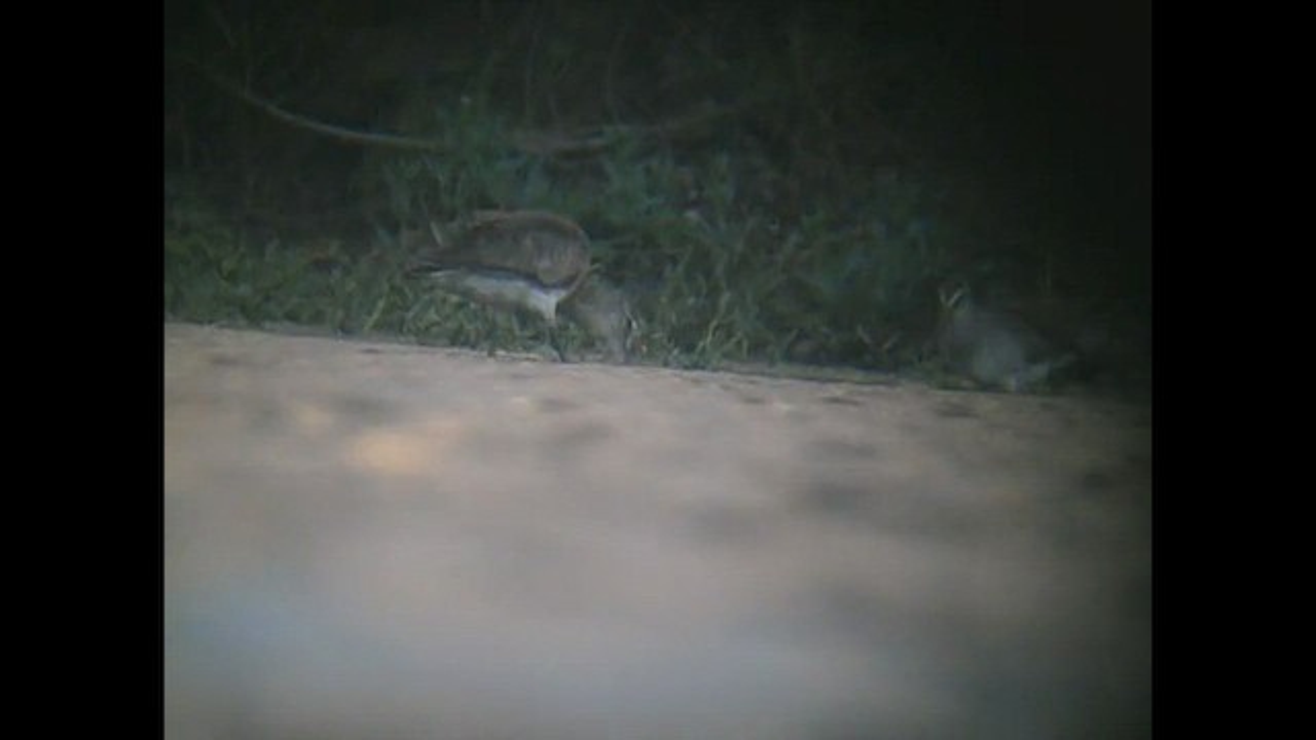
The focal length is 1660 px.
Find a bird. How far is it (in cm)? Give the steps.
Position in the image: (510, 262)
Opposite edges: (416, 255), (589, 268)
Span in the image = √((589 - 416)² + (268 - 255)²) = 173 px
Actual span ≈ 17.0 cm
Distance from the camera = focal length × actual span / span in the image = 1660 × 17.0 / 173 = 163.1 cm
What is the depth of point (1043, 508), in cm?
155.8
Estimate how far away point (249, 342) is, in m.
1.63
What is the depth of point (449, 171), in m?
1.63
